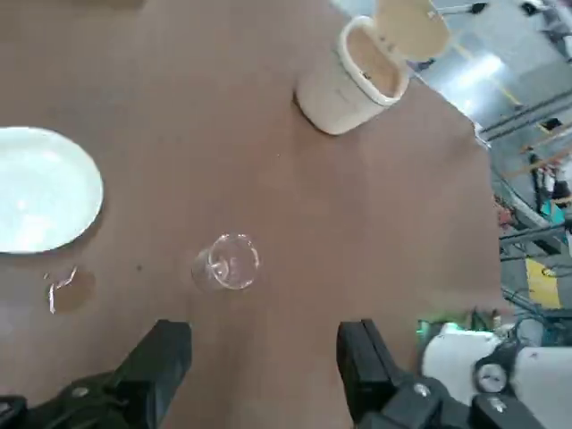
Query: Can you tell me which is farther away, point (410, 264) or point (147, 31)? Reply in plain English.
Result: Looks like point (410, 264).
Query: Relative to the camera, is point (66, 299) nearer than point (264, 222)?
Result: Yes
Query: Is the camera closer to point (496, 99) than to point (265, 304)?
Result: No
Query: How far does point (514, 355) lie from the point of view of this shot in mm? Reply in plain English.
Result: I'd estimate 470 millimeters.
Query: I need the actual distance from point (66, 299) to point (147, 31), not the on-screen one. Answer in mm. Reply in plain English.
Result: My estimate is 360 millimeters.
